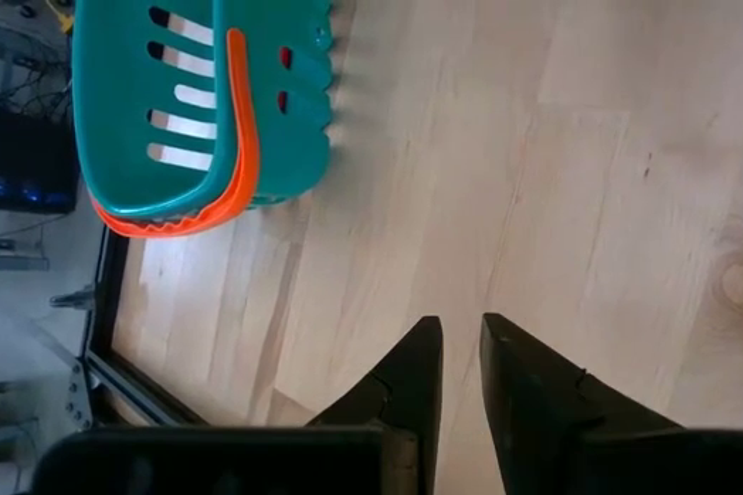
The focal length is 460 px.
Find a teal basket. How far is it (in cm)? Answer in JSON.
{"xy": [131, 85], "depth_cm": 32.6}
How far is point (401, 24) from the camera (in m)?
0.285
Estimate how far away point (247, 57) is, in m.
0.227
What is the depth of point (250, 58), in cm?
23.0
